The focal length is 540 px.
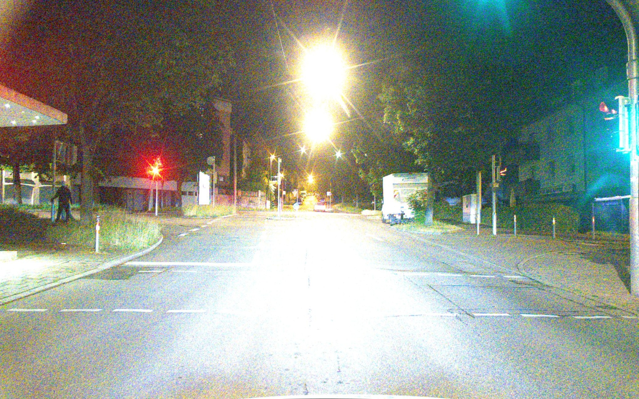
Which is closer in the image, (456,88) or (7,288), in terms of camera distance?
(7,288)

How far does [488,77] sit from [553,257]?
12.3 meters

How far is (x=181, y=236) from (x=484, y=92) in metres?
18.2

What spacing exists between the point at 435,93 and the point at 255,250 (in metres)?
15.5

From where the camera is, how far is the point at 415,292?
9.04 m

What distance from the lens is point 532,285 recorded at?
393 inches

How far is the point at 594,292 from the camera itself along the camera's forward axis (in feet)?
30.3

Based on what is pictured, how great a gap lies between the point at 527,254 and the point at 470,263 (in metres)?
2.55

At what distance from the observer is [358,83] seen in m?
43.3

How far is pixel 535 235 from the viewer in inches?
890

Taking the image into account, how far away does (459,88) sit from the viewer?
25.0 metres

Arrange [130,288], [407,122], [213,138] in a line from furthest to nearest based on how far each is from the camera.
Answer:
[213,138], [407,122], [130,288]

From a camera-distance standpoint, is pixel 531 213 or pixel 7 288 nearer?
pixel 7 288

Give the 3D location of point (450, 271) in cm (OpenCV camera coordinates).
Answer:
(280, 159, 1193)

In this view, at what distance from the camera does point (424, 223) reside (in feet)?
96.8

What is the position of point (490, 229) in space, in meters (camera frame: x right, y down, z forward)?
(8.22, 1.59, 26.64)

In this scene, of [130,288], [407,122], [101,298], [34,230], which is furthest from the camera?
[407,122]

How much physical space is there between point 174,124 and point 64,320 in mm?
44697

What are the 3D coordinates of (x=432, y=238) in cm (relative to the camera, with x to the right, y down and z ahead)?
(441, 166, 2194)

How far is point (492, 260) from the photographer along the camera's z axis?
14146mm

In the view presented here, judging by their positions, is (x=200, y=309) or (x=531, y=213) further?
(x=531, y=213)

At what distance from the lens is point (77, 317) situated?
22.5ft

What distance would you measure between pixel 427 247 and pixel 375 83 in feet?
88.6
